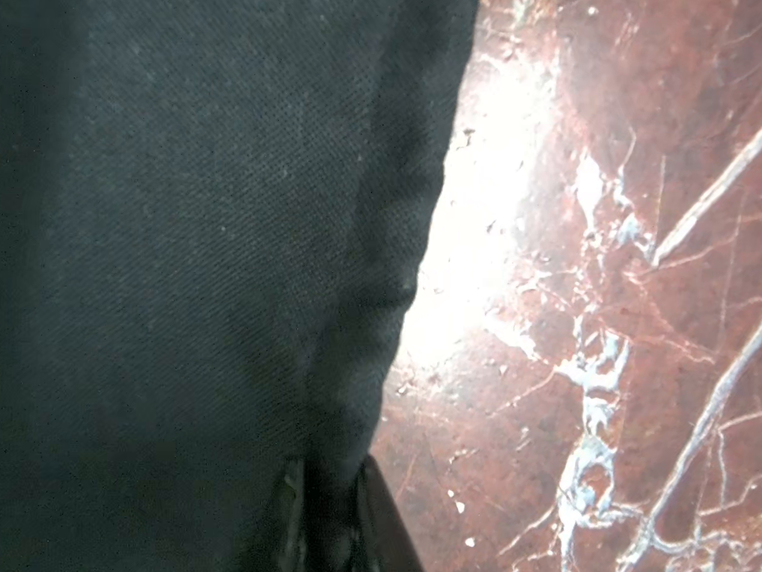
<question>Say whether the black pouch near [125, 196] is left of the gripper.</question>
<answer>Yes</answer>
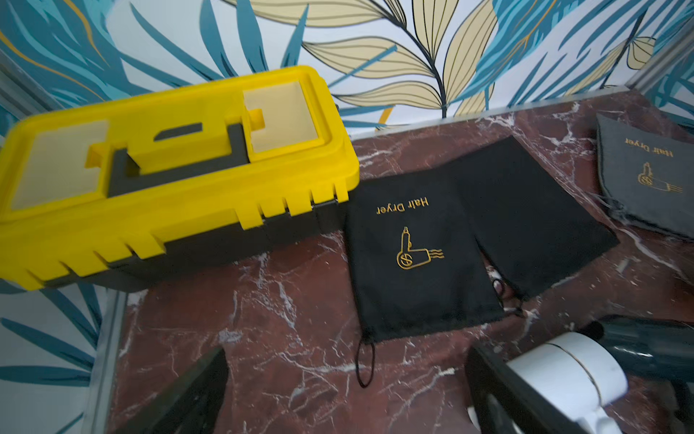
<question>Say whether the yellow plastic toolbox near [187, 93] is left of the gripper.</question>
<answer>Yes</answer>
